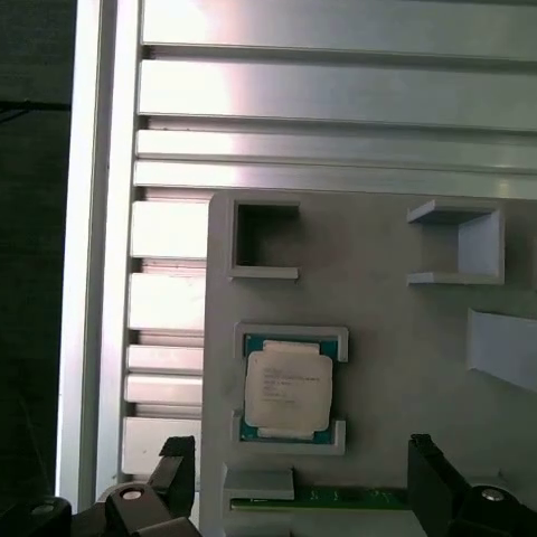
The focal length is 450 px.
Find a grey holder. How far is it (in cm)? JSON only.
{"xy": [469, 228], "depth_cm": 22.5}
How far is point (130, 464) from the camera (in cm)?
24.3
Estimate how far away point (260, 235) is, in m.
0.239
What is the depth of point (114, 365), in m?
0.245
